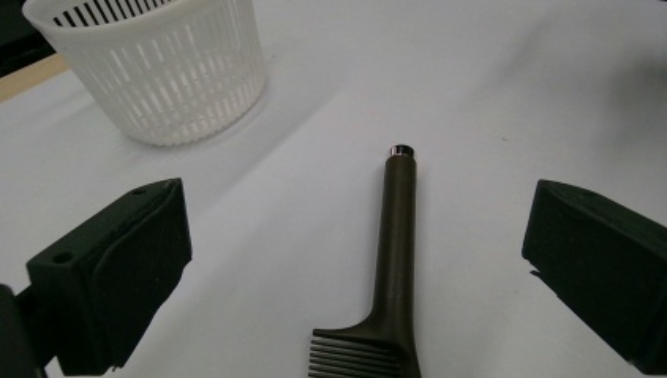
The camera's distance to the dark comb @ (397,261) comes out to 0.167 meters.
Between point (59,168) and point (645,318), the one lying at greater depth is point (59,168).
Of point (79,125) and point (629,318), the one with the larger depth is point (79,125).
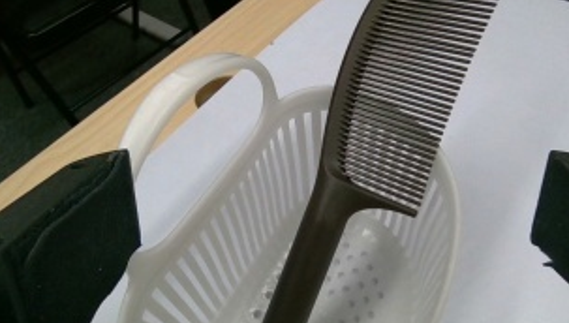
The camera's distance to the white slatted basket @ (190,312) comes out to 0.172 meters.
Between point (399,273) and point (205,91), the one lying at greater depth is point (205,91).
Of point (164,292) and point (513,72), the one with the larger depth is point (513,72).
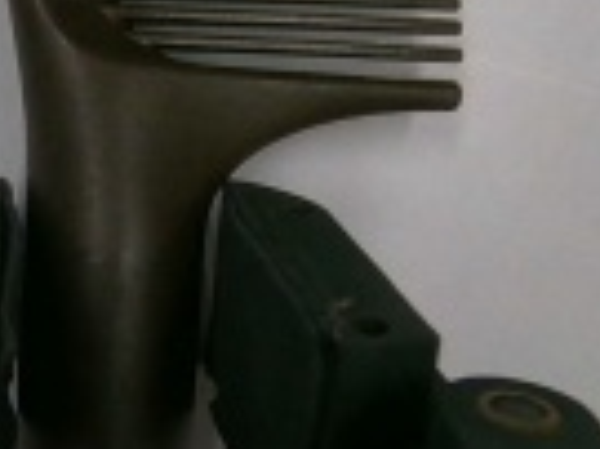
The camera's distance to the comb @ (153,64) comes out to 0.088 meters.
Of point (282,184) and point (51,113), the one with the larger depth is point (282,184).
